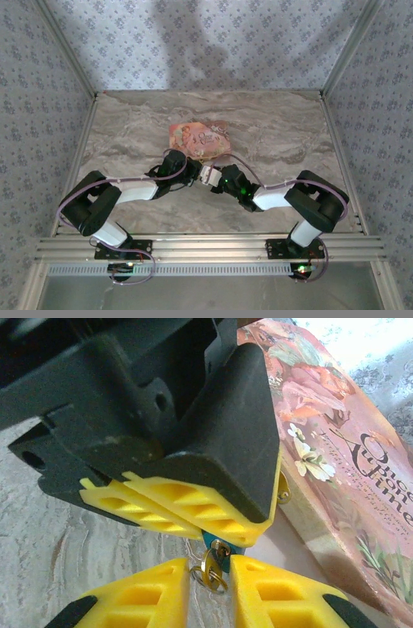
farther from camera (pixel (384, 380) vs the key at (210, 566)) = pixel (384, 380)
camera range to pixel (220, 524) (centimetres) = 8
Euclidean pixel (220, 524)–pixel (194, 389) (centimetres) = 4
distance camera to pixel (194, 389) (centimetres) = 6
range to pixel (163, 591) (centimetres) = 7
pixel (78, 496) observed depth (centimetres) = 7
